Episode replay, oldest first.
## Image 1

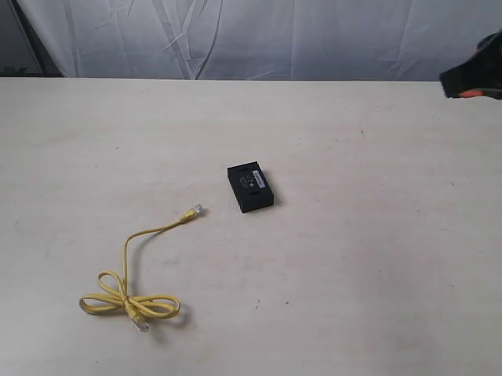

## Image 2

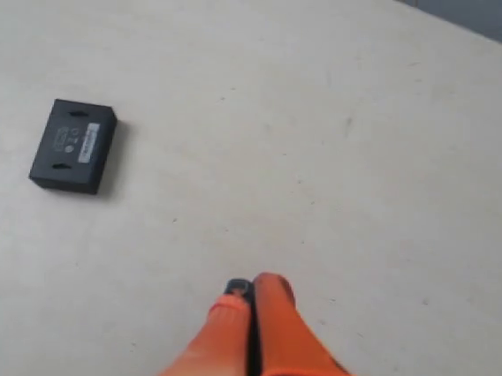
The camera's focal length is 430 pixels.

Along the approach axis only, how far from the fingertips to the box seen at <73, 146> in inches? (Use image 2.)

That'd be 11.3 inches.

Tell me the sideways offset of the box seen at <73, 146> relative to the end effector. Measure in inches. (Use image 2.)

Should be 6.4 inches to the left.

